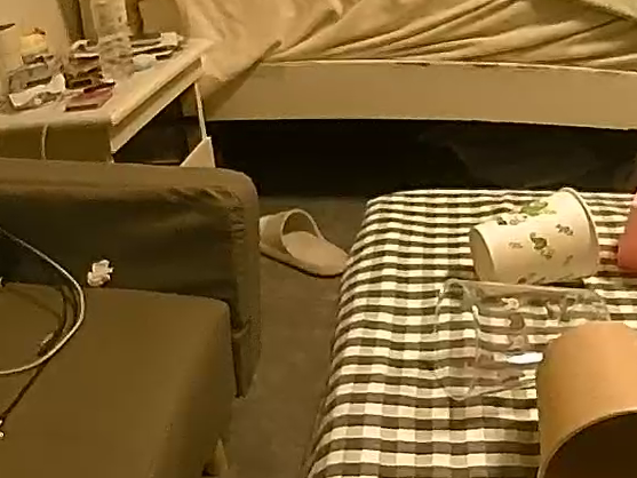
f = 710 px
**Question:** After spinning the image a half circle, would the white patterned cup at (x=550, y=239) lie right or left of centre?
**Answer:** Left.

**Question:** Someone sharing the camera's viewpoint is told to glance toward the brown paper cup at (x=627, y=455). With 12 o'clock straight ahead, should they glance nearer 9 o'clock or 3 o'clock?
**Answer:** 3 o'clock.

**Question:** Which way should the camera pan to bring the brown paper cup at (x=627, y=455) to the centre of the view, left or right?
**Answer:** Right.

